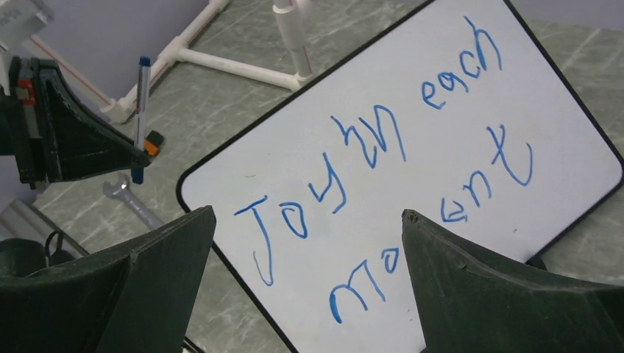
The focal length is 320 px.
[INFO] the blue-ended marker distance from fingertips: 10.3 inches
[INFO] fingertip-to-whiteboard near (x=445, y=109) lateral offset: right 5.6 inches
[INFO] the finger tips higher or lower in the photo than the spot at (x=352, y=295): higher
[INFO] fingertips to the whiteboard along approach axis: 7.6 inches
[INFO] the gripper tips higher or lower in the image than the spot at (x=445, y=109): lower
